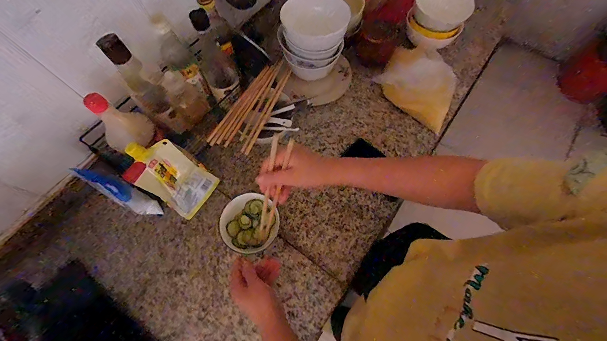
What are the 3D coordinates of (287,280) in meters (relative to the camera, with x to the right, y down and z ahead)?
(-0.033, 0.222, 0.523)

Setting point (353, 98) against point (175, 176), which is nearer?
point (175, 176)

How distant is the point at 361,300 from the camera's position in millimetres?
494

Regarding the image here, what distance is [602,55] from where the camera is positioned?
0.408 m

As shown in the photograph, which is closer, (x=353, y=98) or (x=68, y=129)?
(x=68, y=129)

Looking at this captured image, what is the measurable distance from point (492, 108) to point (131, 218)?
868 mm

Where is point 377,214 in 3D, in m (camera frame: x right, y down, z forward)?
(0.163, 0.098, 0.572)

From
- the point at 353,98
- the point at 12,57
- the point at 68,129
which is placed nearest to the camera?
the point at 12,57

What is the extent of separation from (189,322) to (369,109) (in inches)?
24.84

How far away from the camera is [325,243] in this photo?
55.0 cm

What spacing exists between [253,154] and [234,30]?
0.908ft

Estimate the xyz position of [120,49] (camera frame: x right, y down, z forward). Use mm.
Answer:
(-310, -205, 439)

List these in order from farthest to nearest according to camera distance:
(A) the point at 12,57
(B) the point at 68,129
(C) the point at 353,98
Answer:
(C) the point at 353,98 → (B) the point at 68,129 → (A) the point at 12,57

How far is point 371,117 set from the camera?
2.209 ft

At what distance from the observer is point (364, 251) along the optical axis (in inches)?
21.35

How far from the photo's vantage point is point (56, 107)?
492 mm

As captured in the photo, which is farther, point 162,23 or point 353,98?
point 353,98

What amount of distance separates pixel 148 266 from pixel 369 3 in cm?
85.4

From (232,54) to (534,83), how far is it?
0.632 meters

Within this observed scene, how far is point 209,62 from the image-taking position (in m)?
0.568

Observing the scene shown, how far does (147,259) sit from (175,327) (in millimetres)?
148

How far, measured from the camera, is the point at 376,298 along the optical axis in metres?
0.450

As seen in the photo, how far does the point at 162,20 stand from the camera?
19.32 inches
